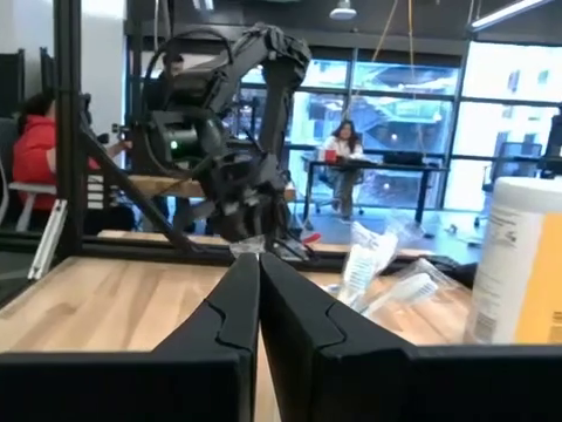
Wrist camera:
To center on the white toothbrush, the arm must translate right.
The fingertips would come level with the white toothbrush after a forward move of 14 cm.
